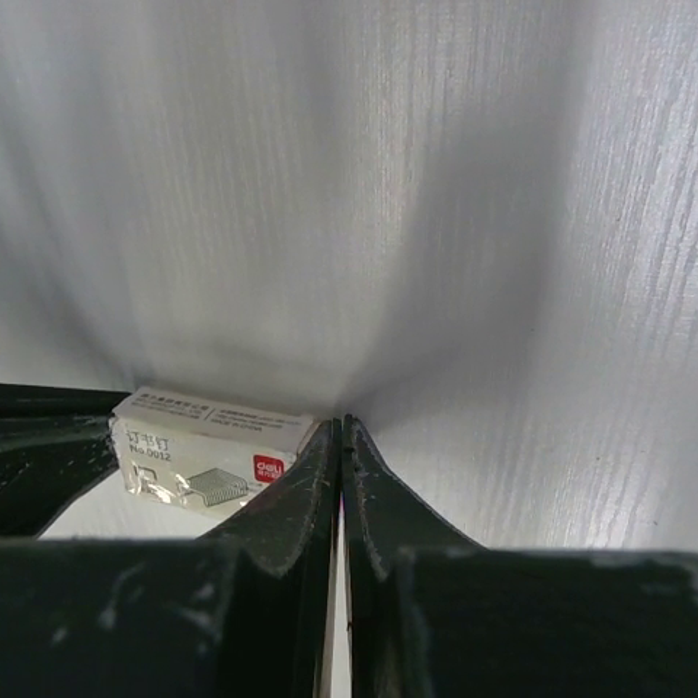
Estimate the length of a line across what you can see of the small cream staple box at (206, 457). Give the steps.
Real span ≈ 3.1 cm
Opposite edges: (197, 510), (216, 403)
Span in the image = sqrt((216 - 197)^2 + (510 - 403)^2) = 109 px
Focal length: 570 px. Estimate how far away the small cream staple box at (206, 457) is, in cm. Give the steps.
Depth = focal length * real span / span in the image = 570 * 3.1 / 109 = 16.2 cm
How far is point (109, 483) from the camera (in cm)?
19.8
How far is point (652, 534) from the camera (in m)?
0.139
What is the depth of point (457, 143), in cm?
10.8
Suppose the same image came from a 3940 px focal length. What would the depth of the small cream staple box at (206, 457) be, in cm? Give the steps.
Depth = focal length * real span / span in the image = 3940 * 3.1 / 109 = 112.1 cm
